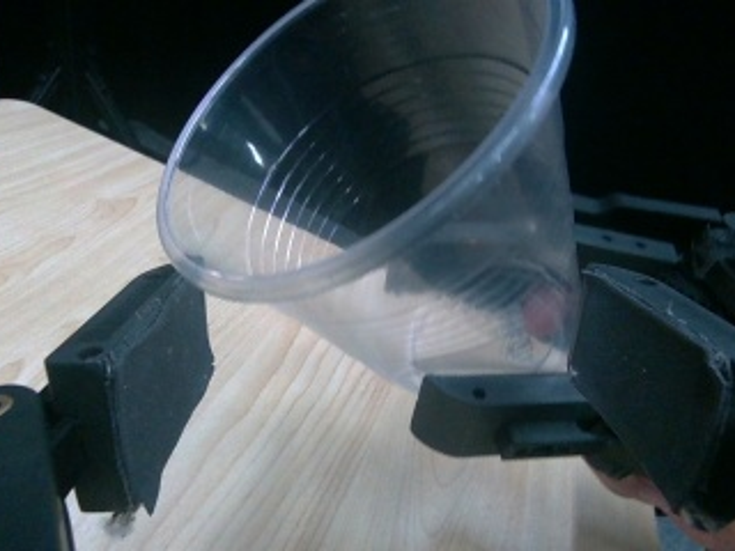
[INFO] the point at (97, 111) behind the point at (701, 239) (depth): 109.6 cm
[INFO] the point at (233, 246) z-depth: 9.5 cm
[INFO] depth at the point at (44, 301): 28.0 cm
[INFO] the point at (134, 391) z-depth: 7.1 cm
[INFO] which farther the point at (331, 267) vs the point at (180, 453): the point at (180, 453)
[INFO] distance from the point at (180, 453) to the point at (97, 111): 129.2 cm
